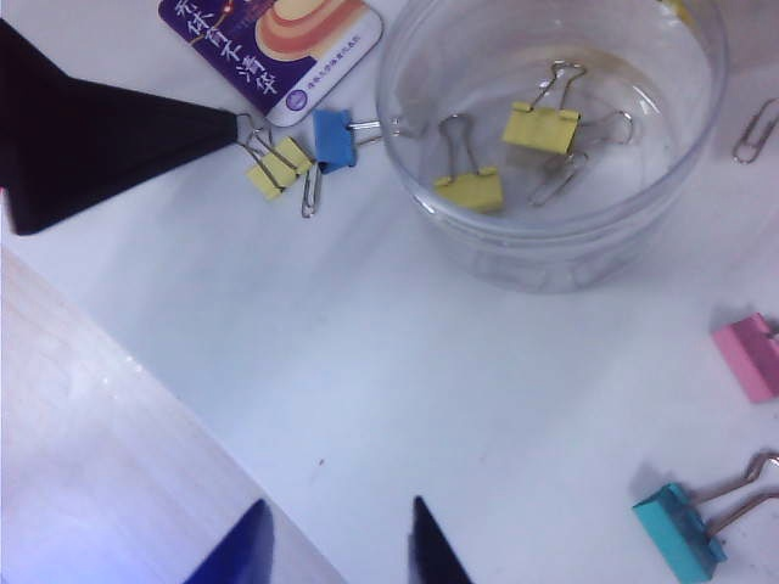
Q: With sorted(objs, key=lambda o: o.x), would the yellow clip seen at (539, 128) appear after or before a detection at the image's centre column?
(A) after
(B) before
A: (A) after
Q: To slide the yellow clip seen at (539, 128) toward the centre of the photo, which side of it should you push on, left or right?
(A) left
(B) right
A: (B) right
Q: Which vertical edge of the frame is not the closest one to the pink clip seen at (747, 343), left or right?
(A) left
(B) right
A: (A) left
